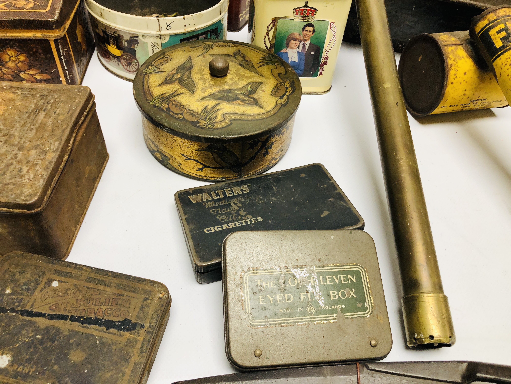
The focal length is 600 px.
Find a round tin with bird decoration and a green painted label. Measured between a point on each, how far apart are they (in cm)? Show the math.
Round tin with bird decoration: pixel (217, 107), depth ≈ 55.5 cm
Green painted label: pixel (305, 294), depth ≈ 48.0 cm
Offset in the image plane ≈ 17.6 cm
Depth offset = 55.5 - 48.0 = 7.5 cm
Total distance = sqrt(offset in the image plane^2 + depth offset^2) = sqrt(17.6^2 + 7.5^2) = 19.1 cm
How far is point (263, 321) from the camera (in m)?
0.468
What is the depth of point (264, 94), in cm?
57.4
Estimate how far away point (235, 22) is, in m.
0.754
